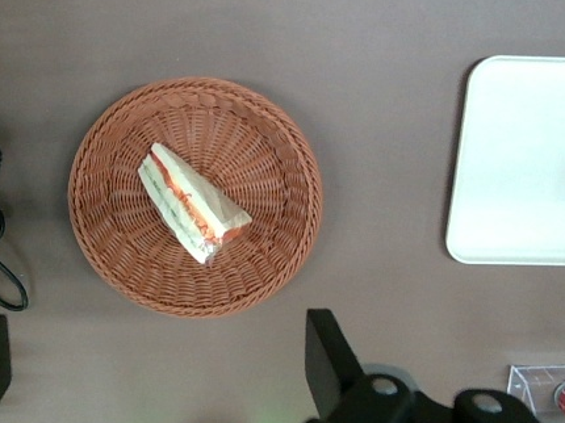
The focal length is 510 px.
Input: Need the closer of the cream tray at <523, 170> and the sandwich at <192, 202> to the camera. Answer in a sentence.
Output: Out of the cream tray at <523, 170> and the sandwich at <192, 202>, closest to the camera is the sandwich.
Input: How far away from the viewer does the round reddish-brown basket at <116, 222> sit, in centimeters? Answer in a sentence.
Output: The estimated depth of the round reddish-brown basket at <116, 222> from the camera is 63.7 centimeters.
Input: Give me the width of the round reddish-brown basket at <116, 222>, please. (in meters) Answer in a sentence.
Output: From the image, the width of the round reddish-brown basket at <116, 222> is estimated at 0.290 meters.
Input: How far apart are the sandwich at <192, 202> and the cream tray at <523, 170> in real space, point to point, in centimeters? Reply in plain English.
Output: Straight-line distance, the sandwich at <192, 202> to the cream tray at <523, 170>: 41.8 centimeters.
